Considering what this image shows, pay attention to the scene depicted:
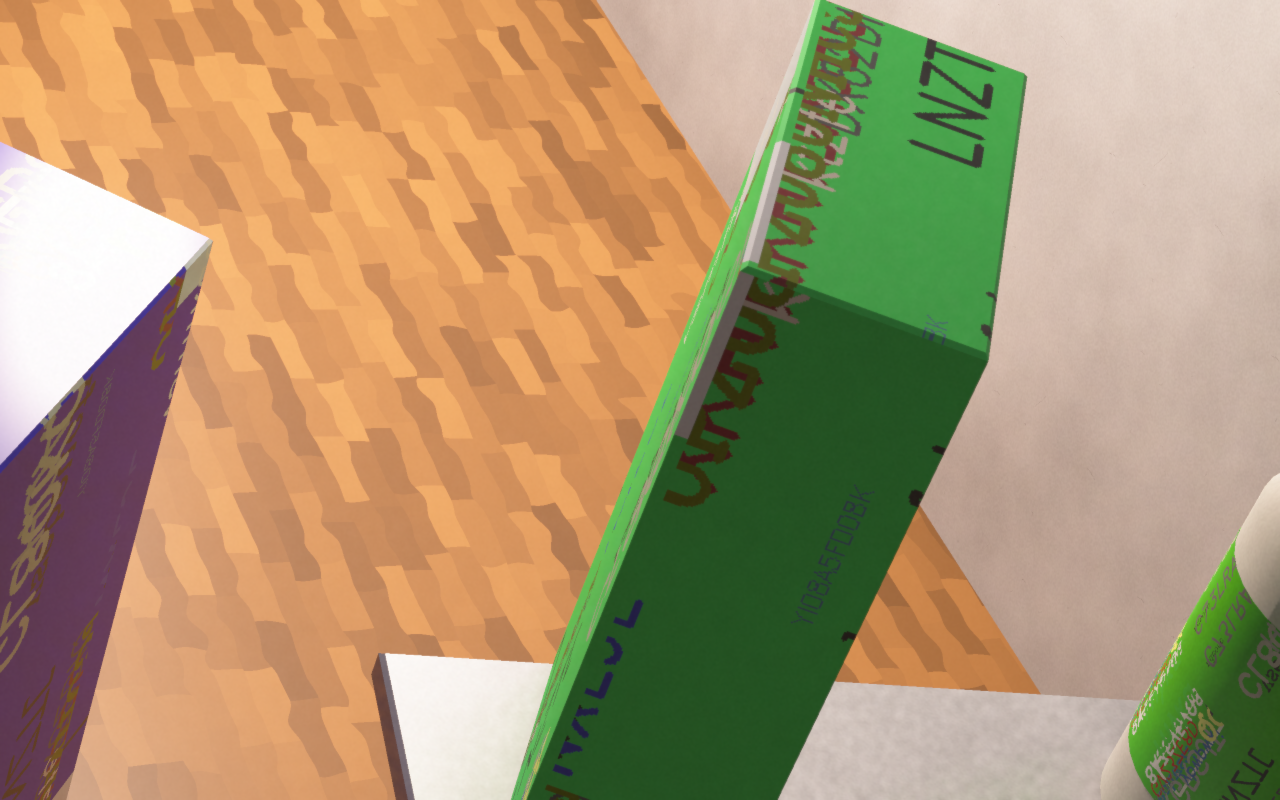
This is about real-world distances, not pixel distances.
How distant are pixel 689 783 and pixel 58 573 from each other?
0.569ft

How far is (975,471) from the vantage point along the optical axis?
2.966ft

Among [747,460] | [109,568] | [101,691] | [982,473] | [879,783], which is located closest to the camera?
[747,460]

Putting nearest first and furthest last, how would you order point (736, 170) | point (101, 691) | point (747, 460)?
point (747, 460) < point (101, 691) < point (736, 170)

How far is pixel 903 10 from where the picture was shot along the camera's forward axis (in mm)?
933

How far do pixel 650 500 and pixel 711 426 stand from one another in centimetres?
1.8

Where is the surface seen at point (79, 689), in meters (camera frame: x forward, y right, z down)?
(0.646, -0.127, 0.065)

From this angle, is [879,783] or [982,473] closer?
[879,783]

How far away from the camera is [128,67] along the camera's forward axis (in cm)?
98.9

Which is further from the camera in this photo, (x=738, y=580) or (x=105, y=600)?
(x=105, y=600)

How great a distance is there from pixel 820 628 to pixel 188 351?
0.469 meters

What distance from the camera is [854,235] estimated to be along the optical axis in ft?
1.393

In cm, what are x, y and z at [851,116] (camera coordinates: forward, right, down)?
(45.2, 3.3, -4.5)

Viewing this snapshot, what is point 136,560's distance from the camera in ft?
2.631

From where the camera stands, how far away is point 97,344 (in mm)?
546

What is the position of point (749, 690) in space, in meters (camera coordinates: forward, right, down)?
(0.454, 0.017, 0.046)

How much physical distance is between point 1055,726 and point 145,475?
0.202 meters

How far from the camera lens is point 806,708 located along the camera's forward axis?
1.489 feet

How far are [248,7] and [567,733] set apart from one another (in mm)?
624

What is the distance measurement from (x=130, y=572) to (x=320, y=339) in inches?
5.23

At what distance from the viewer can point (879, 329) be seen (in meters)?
0.411

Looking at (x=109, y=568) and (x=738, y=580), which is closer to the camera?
(x=738, y=580)

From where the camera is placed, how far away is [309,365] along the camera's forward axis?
0.892 metres
